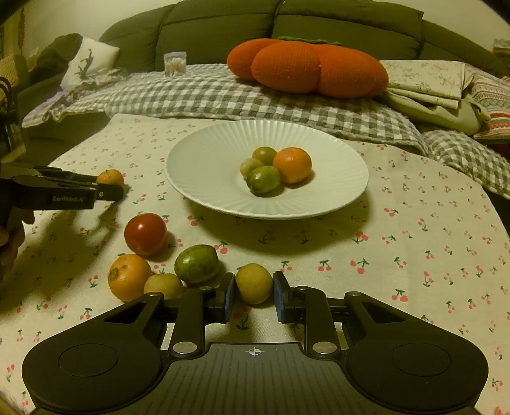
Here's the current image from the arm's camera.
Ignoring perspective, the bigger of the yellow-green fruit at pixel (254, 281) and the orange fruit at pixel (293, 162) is the orange fruit.
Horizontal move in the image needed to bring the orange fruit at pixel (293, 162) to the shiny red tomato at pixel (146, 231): left.
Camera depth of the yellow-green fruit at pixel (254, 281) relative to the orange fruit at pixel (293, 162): closer.
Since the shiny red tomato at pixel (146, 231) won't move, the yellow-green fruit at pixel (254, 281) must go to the left in the image to meet it.
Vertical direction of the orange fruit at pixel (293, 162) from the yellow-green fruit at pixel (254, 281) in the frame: up
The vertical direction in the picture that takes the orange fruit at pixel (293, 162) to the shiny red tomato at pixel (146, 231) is down.
